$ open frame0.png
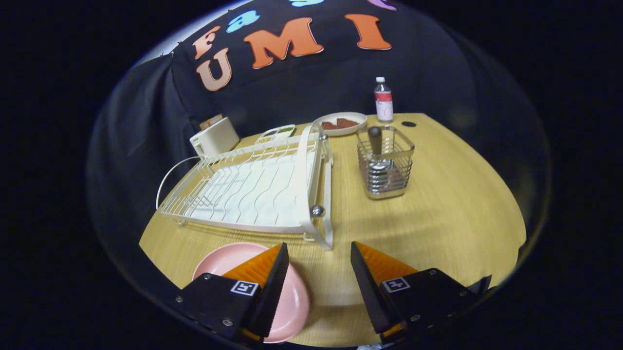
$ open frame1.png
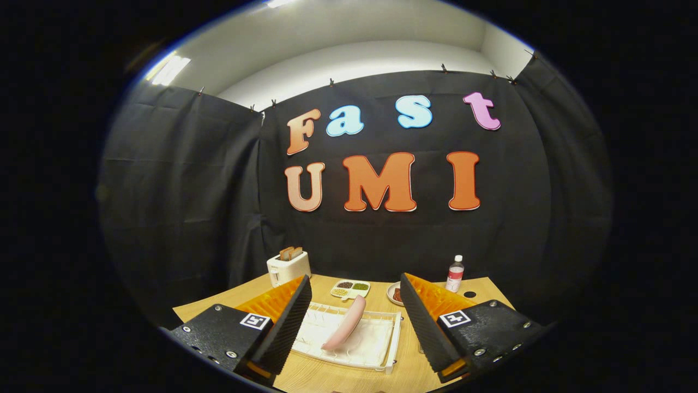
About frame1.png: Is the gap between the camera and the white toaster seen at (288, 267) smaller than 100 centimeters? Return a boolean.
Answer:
true
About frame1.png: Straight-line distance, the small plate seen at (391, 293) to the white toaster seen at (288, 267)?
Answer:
~40.9 centimeters
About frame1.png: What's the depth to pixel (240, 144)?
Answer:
92.5 centimeters from the camera.
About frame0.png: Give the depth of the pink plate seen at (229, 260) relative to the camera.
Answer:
Its depth is about 18.9 centimeters.
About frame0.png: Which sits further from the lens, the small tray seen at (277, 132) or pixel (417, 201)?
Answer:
The small tray seen at (277, 132) is further.
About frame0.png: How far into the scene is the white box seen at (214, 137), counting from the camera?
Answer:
Depth: 49.8 centimeters.
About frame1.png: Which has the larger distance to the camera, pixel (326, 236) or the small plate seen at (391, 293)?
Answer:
Pixel (326, 236) lies farther out.
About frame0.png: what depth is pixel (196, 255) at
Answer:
About 21.4 centimeters.
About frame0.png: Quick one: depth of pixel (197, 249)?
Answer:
Roughly 22.6 centimeters from the viewpoint.
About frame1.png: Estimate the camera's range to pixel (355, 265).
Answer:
Around 85.0 centimeters.
